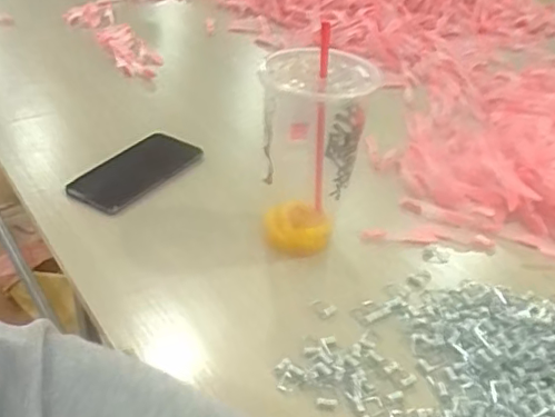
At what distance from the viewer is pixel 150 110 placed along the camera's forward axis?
3.831ft

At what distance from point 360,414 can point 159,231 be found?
287mm

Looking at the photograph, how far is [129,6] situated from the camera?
4.179ft

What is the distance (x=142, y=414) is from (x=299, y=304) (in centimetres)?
26.7

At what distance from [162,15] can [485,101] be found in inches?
28.40

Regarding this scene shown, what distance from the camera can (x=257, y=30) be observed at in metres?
1.224

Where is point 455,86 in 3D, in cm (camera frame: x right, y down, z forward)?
(28.2, -19.3, 105.3)

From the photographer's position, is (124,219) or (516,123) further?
(516,123)

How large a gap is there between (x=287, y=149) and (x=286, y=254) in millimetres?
107

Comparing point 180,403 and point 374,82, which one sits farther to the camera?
point 374,82

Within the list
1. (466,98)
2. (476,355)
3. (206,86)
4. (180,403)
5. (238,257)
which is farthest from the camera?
(206,86)

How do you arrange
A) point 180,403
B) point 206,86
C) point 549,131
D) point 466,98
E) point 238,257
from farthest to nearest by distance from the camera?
point 206,86, point 466,98, point 549,131, point 238,257, point 180,403

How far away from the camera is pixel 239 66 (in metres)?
1.258

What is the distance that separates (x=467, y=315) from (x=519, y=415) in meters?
0.120

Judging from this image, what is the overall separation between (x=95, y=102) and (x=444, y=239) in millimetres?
693

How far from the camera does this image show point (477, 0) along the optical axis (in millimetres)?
1361

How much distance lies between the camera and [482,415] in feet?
1.552

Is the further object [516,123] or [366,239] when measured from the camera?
[516,123]

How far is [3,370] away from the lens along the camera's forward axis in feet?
1.079

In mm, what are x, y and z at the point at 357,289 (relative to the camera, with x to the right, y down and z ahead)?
(76, 78, 609)

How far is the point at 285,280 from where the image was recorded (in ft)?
1.997

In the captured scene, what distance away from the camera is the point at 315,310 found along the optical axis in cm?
57.4

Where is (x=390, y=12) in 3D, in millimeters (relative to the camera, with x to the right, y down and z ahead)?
(215, -372, 1267)
